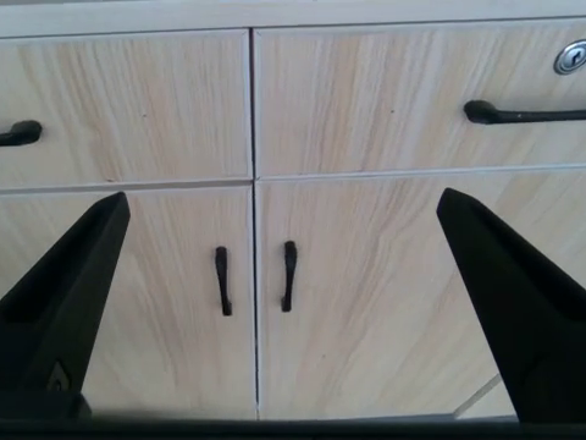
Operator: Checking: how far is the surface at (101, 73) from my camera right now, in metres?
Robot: Approximately 0.268 m
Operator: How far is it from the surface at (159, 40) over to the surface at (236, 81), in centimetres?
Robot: Approximately 6.1 cm
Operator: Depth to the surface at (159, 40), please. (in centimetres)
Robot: Approximately 25.7 cm
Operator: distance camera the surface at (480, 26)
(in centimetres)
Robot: Approximately 29.2 cm
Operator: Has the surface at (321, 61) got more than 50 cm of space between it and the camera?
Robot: No
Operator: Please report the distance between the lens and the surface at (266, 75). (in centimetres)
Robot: Approximately 29.7 cm
